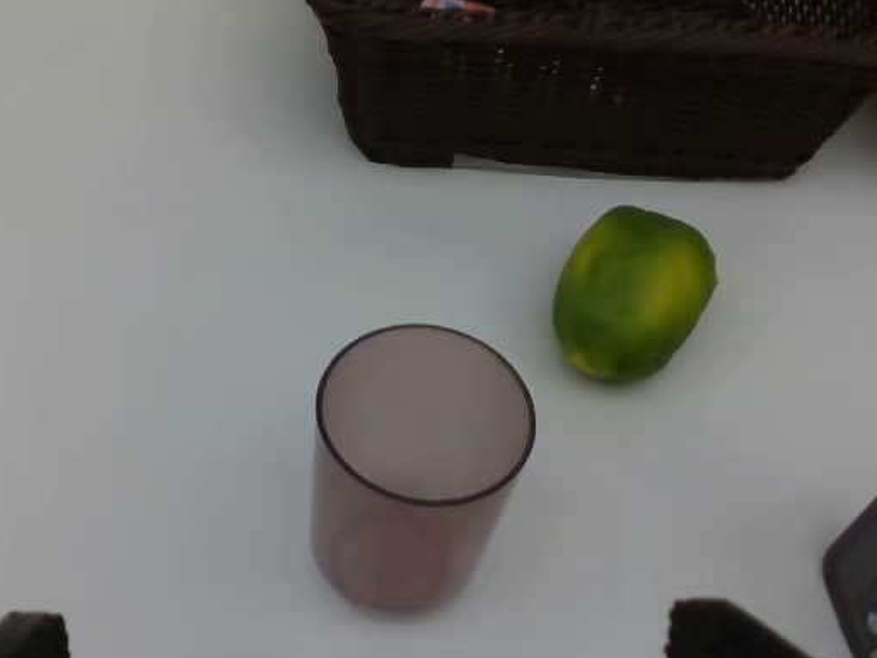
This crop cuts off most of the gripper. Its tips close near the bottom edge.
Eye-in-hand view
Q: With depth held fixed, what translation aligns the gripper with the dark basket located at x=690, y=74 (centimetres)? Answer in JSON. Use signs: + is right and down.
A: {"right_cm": 15.9, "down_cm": -2.1}
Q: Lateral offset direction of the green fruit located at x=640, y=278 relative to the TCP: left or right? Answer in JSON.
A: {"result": "right"}
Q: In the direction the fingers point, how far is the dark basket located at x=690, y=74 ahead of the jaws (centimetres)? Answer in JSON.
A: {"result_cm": 39.2}
